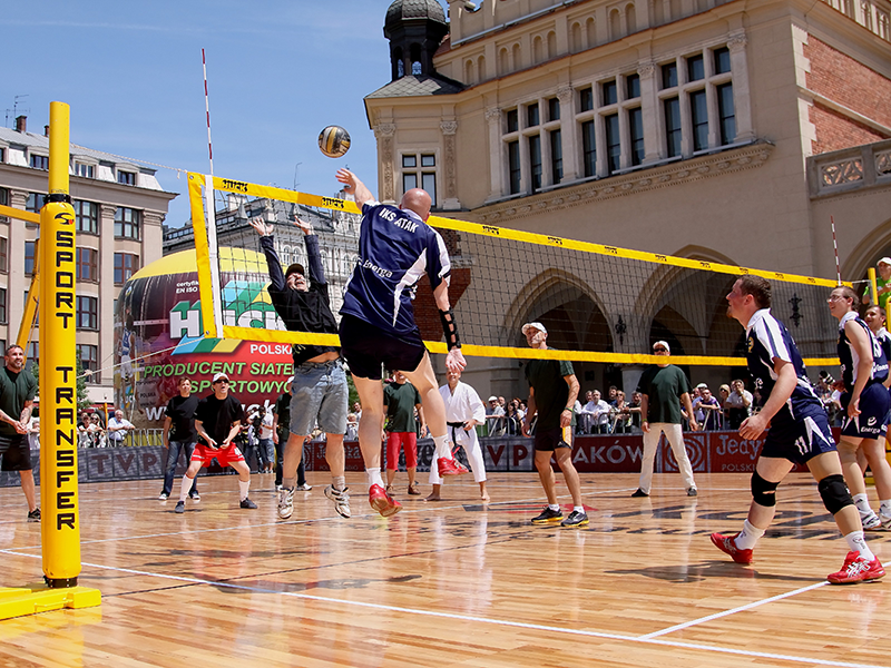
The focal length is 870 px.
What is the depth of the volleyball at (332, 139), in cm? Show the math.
Edges: (333, 125), (333, 158)
Physical size ≈ 26.5 cm
Size in pixels = 158 - 125 = 33 px
Depth = focal length × physical size / size in pixels = 870 × 26.5 / 33 = 698.6 cm
